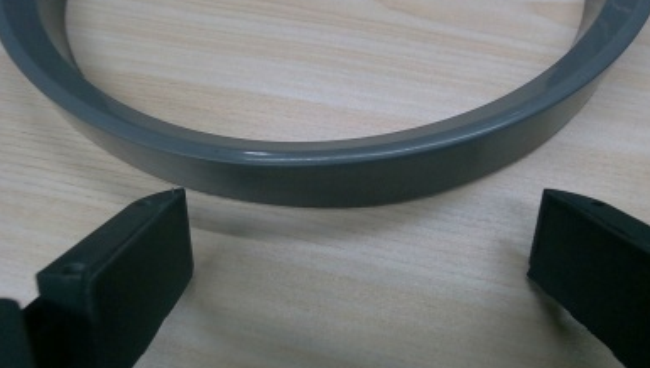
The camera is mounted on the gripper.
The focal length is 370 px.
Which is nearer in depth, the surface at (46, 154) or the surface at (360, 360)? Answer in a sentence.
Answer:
That's the surface at (360, 360).
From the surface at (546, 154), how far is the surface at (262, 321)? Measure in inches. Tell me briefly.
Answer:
About 3.9 inches.
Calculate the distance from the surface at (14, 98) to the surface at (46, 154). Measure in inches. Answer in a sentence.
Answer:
I'd say 1.3 inches.
